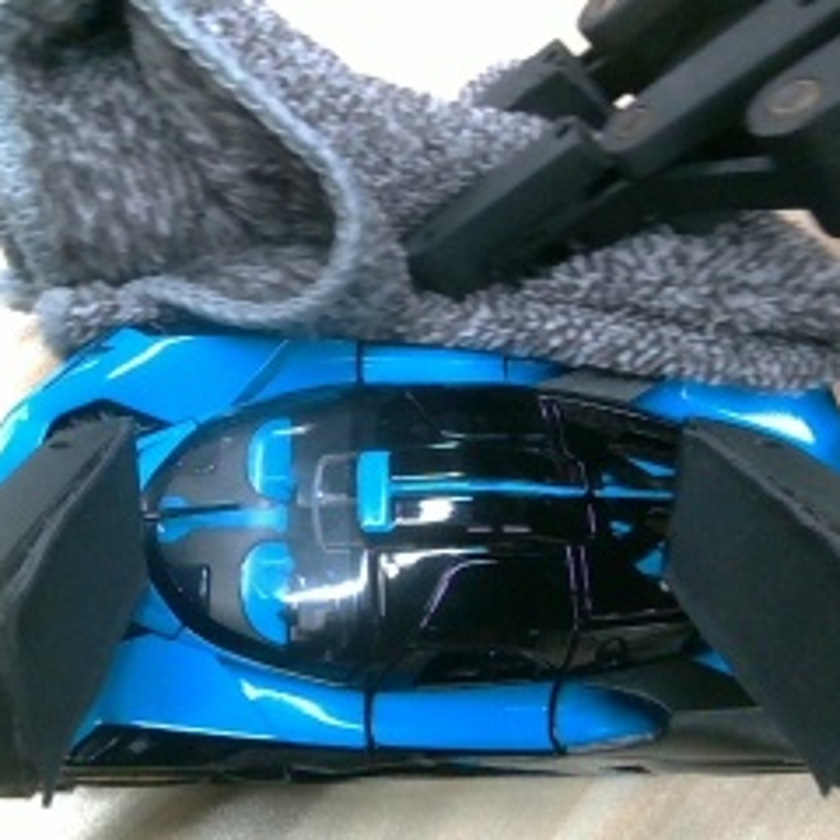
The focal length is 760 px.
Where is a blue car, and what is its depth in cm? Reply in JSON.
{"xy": [407, 617], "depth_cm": 8.7}
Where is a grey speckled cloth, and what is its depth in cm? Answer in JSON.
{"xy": [204, 173], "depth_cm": 11.7}
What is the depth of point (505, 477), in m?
0.092
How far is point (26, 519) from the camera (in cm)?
7.1
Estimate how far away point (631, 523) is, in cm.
9.1
